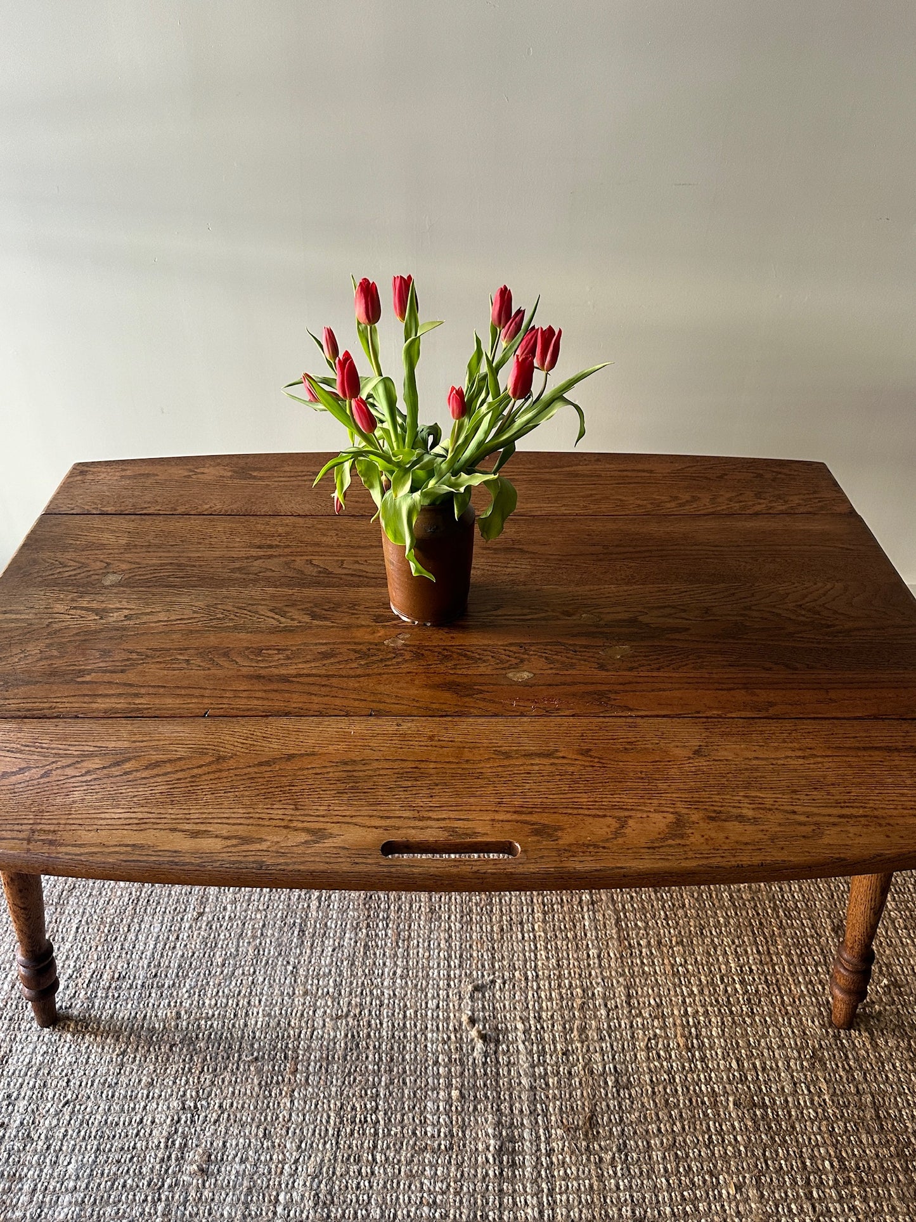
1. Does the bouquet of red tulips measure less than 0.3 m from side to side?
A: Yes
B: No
B
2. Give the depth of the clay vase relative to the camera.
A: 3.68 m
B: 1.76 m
B
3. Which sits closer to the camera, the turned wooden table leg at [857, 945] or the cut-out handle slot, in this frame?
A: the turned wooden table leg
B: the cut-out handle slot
B
